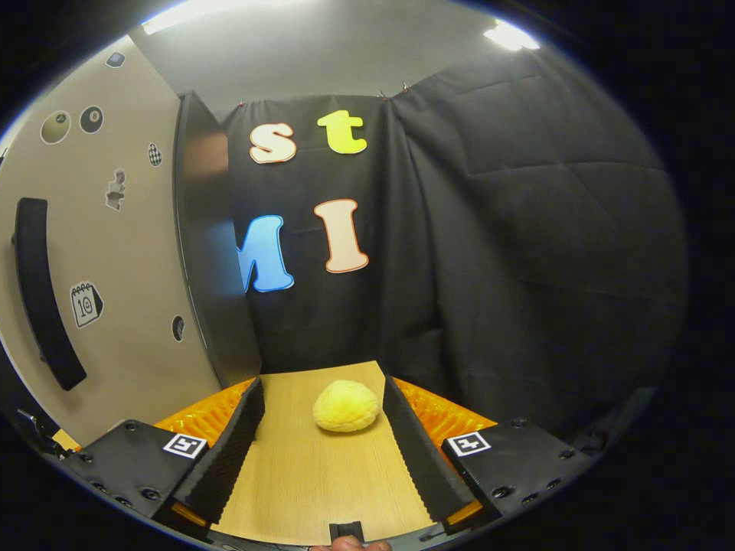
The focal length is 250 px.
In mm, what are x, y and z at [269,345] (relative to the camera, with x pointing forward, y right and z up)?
(800, -346, -291)

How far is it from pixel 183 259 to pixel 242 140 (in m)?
0.741

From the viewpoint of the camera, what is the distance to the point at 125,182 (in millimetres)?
157

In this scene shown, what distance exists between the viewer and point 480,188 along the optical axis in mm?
617

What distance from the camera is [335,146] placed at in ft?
2.780

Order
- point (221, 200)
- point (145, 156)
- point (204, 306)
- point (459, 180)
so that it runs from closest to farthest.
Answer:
point (145, 156) → point (204, 306) → point (221, 200) → point (459, 180)

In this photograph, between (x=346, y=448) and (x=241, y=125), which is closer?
(x=346, y=448)

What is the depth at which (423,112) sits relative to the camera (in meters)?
0.723

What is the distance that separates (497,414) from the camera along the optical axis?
0.585 meters

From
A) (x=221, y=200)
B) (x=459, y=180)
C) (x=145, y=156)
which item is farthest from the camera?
(x=459, y=180)

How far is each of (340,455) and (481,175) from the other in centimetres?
87.0

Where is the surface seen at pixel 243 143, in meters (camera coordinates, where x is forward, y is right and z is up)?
(0.733, -0.453, 0.596)

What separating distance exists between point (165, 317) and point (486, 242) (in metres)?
0.753

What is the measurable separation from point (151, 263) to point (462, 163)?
31.68 inches

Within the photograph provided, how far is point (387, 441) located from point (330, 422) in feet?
0.462

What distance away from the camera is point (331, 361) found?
867mm

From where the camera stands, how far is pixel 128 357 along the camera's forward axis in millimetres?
144

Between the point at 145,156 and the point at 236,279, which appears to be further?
the point at 236,279

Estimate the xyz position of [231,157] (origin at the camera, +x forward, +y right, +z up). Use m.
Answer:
(0.724, -0.490, 0.523)

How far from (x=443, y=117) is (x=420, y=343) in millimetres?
917

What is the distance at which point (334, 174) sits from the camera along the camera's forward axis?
0.853 meters

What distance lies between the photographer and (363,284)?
88.7 cm

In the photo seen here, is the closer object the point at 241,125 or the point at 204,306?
the point at 204,306
